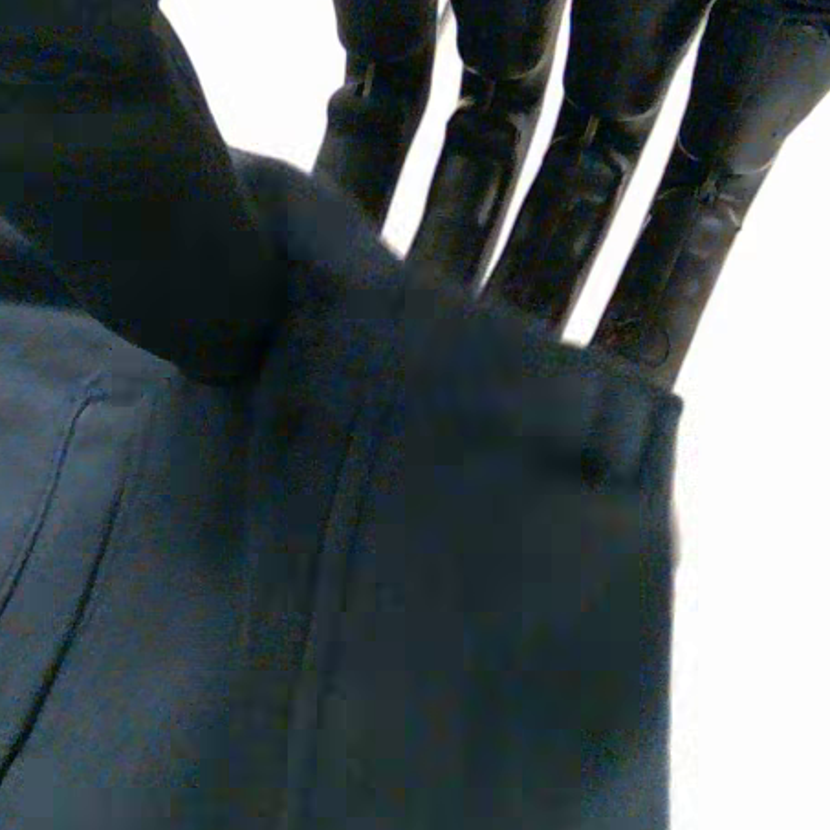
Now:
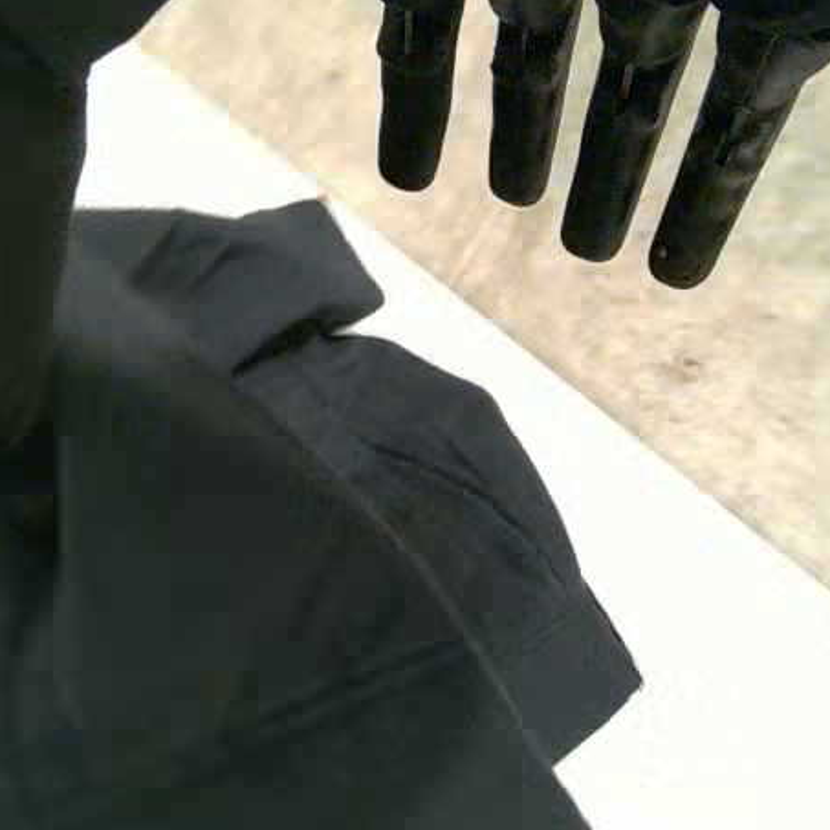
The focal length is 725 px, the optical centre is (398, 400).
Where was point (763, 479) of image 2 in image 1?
out of view
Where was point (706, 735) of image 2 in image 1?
out of view
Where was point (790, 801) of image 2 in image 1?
out of view
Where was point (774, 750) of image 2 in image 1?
out of view
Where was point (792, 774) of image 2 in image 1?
out of view
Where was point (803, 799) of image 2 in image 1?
out of view
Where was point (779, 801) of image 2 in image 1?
out of view
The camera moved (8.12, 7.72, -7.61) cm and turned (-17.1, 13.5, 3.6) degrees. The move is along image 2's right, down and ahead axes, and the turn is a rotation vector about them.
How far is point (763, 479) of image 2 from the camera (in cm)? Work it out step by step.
In image 1: out of view, so can't triangulate
Estimated depth ≈ 56.3 cm
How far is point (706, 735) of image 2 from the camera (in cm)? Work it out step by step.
In image 1: out of view, so can't triangulate
Estimated depth ≈ 34.7 cm
